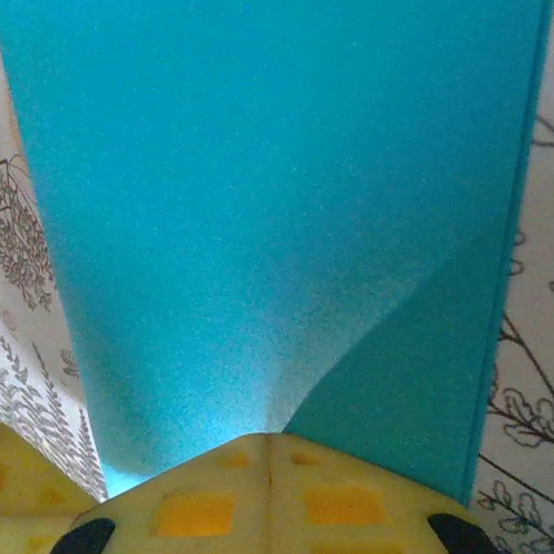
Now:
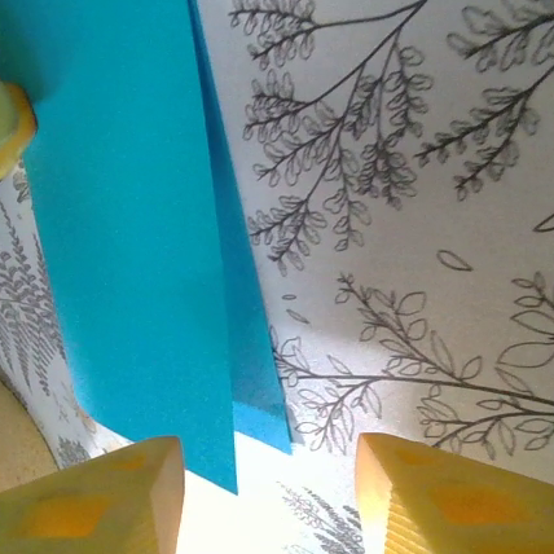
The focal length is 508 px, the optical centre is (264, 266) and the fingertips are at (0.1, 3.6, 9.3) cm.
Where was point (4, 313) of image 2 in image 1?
[20, 423]
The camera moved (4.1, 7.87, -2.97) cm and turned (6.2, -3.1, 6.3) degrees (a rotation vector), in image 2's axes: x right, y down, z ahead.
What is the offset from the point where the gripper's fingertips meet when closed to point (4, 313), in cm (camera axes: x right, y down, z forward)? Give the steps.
Same point in image 1: (20, 423)
Lens distortion: small
Corrected for the turn = (20, 423) rotated by (-6.2, 3.1, -6.3) degrees = (65, 506)
Parallax in y = 506 - 313 = 193 px
Pixels from centre = 506 - 266 = 240 px
Depth = (focal length * move down - pixels from centre * move ahead) / parallax = (508 * 7.87 - 240 * (-2.97)) / 193 = (3997.96 - (-712.8)) / 193 = 4710.76 / 193 = 24.4 cm
Right of the camera = (x - centre x) * depth / focal length = (4 - 264) * 24.4 / 508 = -12.5 cm
Down from the camera = (y - centre y) * depth / focal length = (313 - 266) * 24.4 / 508 = 2.3 cm
Offset = (right, down, depth) - fingertips = (-12.5, 2.3, 24.4) - (0.1, 3.6, 9.3) = (-12.6, -1.3, 15.1) cm
Between the fingers? no
